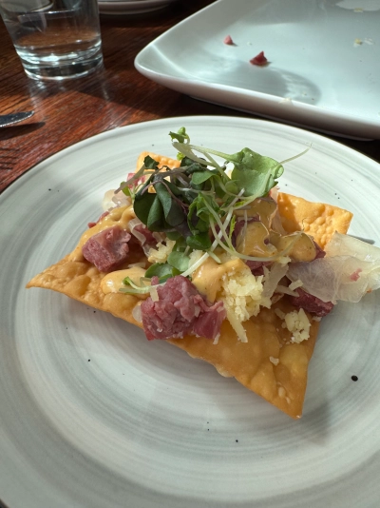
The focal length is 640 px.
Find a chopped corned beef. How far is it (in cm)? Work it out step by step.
Pixel: (180, 312)
Endpoints: (141, 307), (225, 315)
Size in the image = sqrt((225 - 141)^2 + (315 - 307)^2) = 84 px
Actual size ≈ 2.9 cm
Distance = focal length * actual size / size in the image = 640 * 2.9 / 84 = 22.1 cm
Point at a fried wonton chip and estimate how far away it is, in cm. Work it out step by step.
Pixel: (226, 355)
Endpoints: (55, 263), (314, 335)
Size in the image = sqrt((314 - 55)^2 + (335 - 263)^2) = 269 px
Actual size ≈ 9.5 cm
Distance = focal length * actual size / size in the image = 640 * 9.5 / 269 = 22.6 cm
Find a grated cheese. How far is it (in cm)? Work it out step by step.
Pixel: (242, 298)
Endpoints: (242, 266), (242, 341)
Size in the image = 341 - 266 = 75 px
Actual size ≈ 2.6 cm
Distance = focal length * actual size / size in the image = 640 * 2.6 / 75 = 22.2 cm
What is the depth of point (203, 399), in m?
0.217
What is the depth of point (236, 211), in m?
0.230
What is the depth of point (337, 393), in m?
0.214
